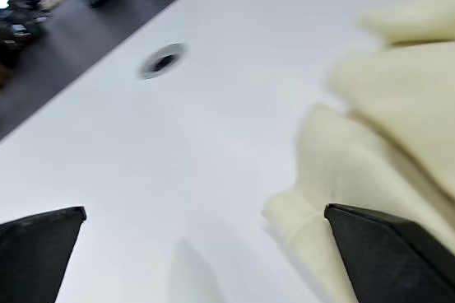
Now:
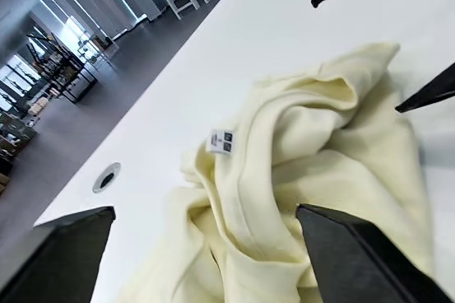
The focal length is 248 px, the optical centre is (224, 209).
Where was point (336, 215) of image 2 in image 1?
on the gripper
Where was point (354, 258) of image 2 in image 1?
on the gripper
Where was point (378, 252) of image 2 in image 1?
on the gripper
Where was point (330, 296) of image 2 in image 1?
on the gripper
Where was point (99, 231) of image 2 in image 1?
on the gripper
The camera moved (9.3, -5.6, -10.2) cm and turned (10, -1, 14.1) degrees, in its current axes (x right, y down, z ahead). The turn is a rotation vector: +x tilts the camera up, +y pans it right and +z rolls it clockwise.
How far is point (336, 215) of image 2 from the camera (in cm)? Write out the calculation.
Same point in image 1: it moves with the camera, so can't triangulate
Depth by eye ≈ 7.7 cm
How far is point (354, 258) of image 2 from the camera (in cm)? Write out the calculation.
Same point in image 1: it moves with the camera, so can't triangulate
Depth by eye ≈ 6.3 cm
